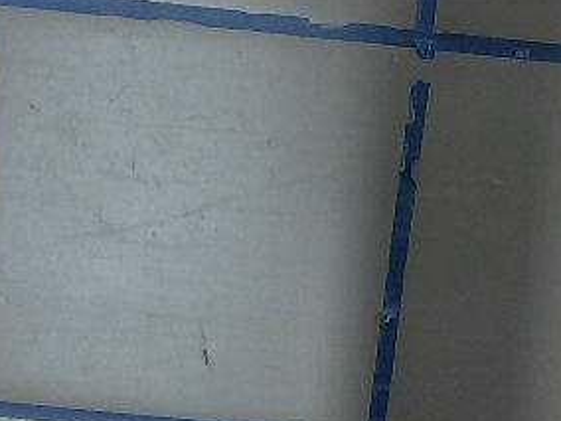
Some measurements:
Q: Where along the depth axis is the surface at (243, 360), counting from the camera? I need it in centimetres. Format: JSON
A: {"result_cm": 54.4}
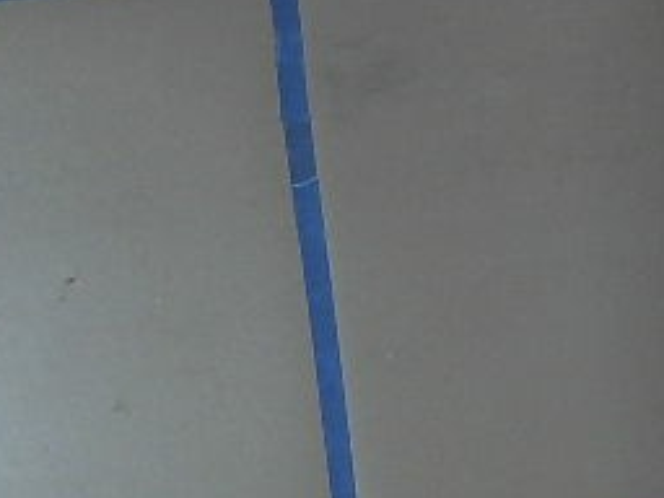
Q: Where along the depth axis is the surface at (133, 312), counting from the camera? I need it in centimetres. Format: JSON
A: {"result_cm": 46.2}
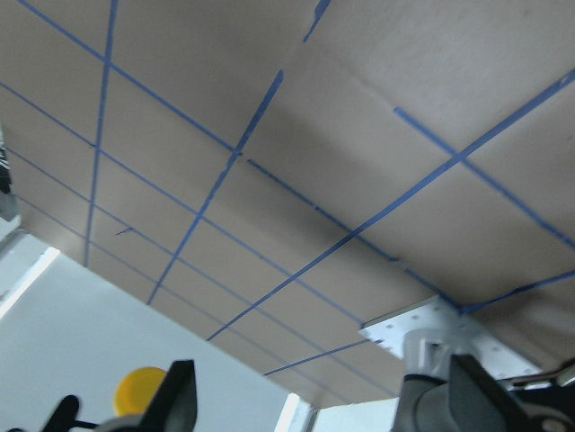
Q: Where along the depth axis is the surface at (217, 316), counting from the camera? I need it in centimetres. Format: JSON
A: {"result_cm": 125.6}
